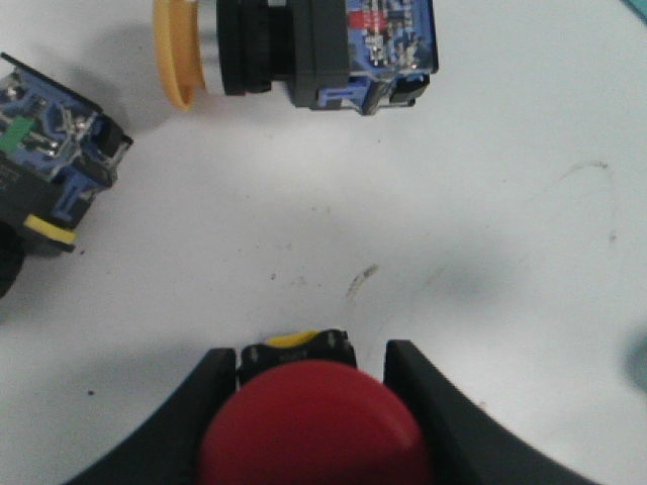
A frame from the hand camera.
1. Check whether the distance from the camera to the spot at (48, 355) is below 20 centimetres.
yep
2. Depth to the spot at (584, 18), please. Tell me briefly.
The camera is 16.7 centimetres from the spot at (584, 18).
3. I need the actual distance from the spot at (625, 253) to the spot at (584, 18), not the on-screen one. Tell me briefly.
Looks like 7.9 centimetres.
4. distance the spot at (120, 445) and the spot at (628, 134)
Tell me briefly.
About 17.0 centimetres, straight-line.
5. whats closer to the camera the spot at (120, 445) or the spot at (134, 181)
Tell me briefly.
The spot at (120, 445) is nearer the lens.
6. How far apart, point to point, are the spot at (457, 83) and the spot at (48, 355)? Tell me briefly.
Approximately 15.4 centimetres.
